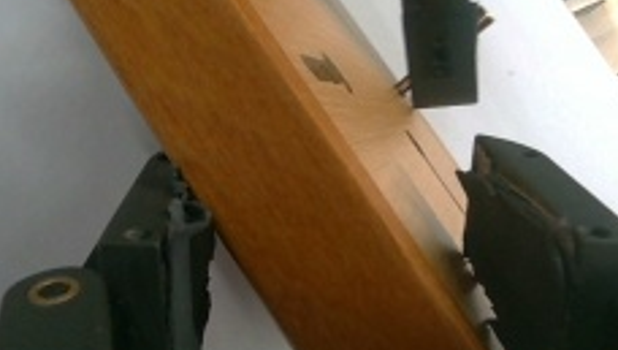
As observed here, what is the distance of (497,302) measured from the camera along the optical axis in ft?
0.29

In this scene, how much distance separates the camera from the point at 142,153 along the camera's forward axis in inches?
7.09

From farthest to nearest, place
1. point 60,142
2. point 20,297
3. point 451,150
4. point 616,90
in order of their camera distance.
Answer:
1. point 616,90
2. point 451,150
3. point 60,142
4. point 20,297

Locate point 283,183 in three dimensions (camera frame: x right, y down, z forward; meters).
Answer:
(-0.003, 0.001, 0.076)

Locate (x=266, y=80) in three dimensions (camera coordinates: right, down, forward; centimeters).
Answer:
(-0.5, -1.2, 7.5)

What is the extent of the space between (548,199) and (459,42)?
111 mm

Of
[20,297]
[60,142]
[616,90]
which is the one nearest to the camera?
[20,297]

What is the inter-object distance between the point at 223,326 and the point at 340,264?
0.10 m

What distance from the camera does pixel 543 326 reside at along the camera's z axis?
77mm

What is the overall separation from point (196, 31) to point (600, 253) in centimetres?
5.7

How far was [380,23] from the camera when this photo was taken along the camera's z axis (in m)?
0.28

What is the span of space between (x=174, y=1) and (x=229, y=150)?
2.1 centimetres

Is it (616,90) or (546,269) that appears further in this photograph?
(616,90)

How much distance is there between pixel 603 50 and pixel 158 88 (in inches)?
94.32

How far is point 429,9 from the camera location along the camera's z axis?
0.17 metres

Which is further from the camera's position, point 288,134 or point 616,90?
point 616,90

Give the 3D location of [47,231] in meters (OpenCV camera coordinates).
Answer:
(-0.069, 0.015, 0.154)

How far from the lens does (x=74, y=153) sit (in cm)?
16.7

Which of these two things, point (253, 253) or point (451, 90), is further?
point (451, 90)

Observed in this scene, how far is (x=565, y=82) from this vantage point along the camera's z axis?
365 mm

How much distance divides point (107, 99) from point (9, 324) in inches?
5.14

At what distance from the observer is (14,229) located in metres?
0.15

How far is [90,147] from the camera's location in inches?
6.74
